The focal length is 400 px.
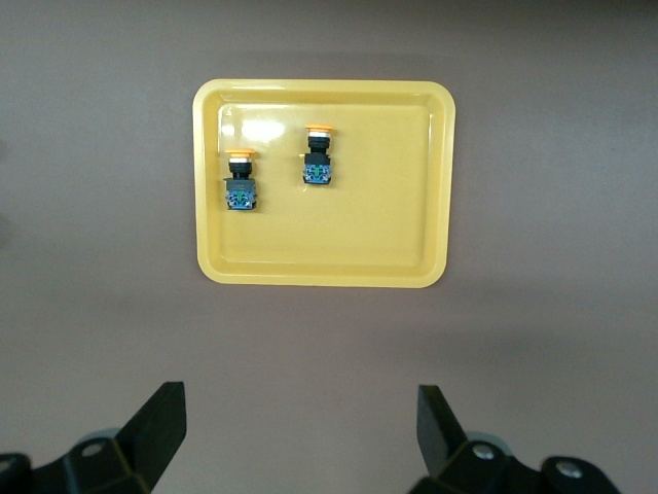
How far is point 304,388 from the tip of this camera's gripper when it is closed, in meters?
0.451

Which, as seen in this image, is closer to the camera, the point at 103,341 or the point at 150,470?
the point at 150,470

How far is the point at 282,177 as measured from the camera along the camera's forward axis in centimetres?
54.8

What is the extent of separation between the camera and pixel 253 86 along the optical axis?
0.509m

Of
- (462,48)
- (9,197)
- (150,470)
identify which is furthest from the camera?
(9,197)

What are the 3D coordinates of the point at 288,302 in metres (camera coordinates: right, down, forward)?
(-0.062, 0.077, 0.571)

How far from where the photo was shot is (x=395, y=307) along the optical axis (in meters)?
0.567

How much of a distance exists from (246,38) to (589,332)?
24.67 inches

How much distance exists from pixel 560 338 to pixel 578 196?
7.96 inches

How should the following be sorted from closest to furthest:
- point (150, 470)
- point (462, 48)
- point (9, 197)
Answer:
point (150, 470), point (462, 48), point (9, 197)

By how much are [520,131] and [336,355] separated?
401 millimetres

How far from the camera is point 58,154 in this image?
1.807 feet

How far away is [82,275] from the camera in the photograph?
57.5 centimetres

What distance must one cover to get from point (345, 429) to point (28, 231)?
0.547 meters

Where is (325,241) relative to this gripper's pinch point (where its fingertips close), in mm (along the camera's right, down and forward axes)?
(2, -70, 396)

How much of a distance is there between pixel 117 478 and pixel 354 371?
1.678 ft

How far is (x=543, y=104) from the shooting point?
20.57 inches

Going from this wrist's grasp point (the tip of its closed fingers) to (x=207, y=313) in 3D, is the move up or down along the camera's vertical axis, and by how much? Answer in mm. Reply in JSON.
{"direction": "down", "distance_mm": 34}

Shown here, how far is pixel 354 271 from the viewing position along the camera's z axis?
0.558 metres

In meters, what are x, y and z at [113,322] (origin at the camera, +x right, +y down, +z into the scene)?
(-0.322, 0.109, 0.584)

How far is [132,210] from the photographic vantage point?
1.836ft

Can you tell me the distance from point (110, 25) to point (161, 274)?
34.2 cm

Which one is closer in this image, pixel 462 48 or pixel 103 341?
pixel 462 48

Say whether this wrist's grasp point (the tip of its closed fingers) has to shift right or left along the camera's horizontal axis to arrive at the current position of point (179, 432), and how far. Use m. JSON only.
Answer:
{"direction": "left", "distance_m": 0.045}

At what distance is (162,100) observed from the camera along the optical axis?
0.537 m

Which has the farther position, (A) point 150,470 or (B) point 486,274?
(B) point 486,274

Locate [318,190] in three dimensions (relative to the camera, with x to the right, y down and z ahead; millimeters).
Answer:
(-19, -79, 550)
